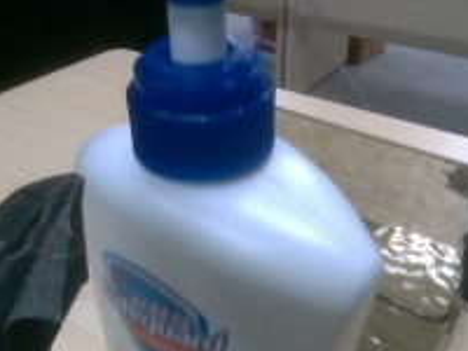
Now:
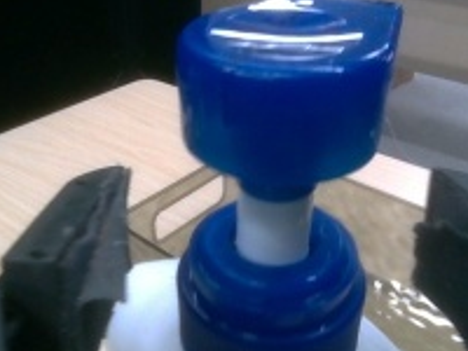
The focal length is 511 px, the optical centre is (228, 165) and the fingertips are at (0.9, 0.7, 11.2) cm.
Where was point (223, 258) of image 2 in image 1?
[160, 61]
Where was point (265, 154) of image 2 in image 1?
out of view
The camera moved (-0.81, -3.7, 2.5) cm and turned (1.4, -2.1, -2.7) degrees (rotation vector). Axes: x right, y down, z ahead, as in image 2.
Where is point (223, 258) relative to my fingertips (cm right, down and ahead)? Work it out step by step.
In image 1: (160, 61)
Lens distortion: small
Corrected for the turn = (160, 61) rotated by (-1.4, 2.1, 2.7) degrees = (184, 72)
Disparity in y = 72 − 258 = -186 px
Pixels from centre = 72 − 165 = -93 px
Depth = (focal length × move down − pixels from centre × move ahead) ÷ disparity = (511 × (-3.7) − (-93) × 2.5) ÷ (-186) = (-1890.7 − (-232.5)) ÷ (-186) = -1658.2 ÷ (-186) = 8.9 cm
Right of the camera = (x − centre x) × depth ÷ focal length = (223 − 228) × 8.9 ÷ 511 = -0.1 cm
Down from the camera = (y − centre y) × depth ÷ focal length = (258 − 165) × 8.9 ÷ 511 = 1.6 cm
Offset = (right, down, depth) − fingertips = (-0.1, 1.6, 8.9) − (0.9, 0.7, 11.2) = (-1.0, 0.9, -2.3) cm
Between the fingers? yes
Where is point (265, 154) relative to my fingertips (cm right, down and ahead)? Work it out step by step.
In image 1: out of view, so can't triangulate
Depth ≈ 7.4 cm
Right of the camera = (x − centre x) × depth ÷ focal length = (265 − 228) × 7.4 ÷ 511 = 0.5 cm
Down from the camera = (y − centre y) × depth ÷ focal length = (154 − 165) × 7.4 ÷ 511 = -0.2 cm
Offset = (right, down, depth) − fingertips = (0.5, -0.2, 7.4) − (0.9, 0.7, 11.2) = (-0.4, -0.9, -3.8) cm
Between the fingers? no
